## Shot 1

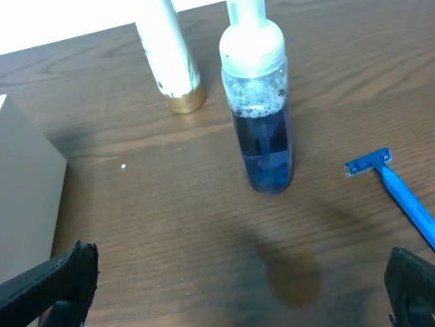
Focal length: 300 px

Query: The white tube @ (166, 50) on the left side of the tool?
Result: yes
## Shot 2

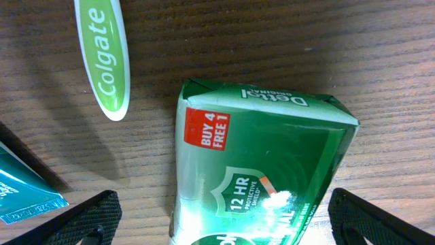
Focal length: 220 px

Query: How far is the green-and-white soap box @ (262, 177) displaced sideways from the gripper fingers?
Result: right: 0.6 inches
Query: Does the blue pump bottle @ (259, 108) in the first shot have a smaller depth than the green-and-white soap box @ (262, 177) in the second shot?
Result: no
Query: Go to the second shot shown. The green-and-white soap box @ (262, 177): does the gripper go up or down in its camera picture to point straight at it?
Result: up
